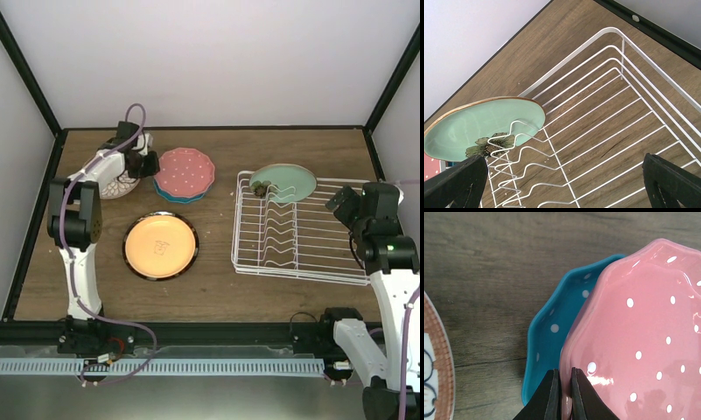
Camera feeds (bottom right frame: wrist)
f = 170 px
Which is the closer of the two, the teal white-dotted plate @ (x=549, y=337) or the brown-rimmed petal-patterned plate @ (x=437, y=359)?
The brown-rimmed petal-patterned plate
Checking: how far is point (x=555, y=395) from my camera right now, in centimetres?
Around 6.7 cm
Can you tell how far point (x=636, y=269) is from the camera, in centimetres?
Around 12.3 cm
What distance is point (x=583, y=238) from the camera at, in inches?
Around 6.6 in
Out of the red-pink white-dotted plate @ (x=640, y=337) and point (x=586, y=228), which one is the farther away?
Point (x=586, y=228)
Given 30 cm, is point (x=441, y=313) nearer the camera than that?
Yes
